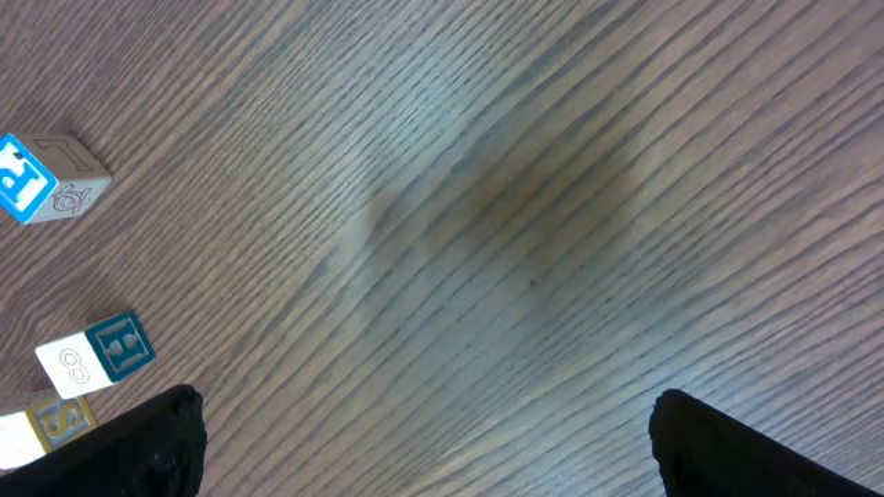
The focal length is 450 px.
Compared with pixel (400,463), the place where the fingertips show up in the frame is higher.
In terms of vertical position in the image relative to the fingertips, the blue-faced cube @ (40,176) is further up.
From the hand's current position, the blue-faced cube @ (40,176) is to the left.
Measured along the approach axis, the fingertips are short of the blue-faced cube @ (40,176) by 12.5 cm.
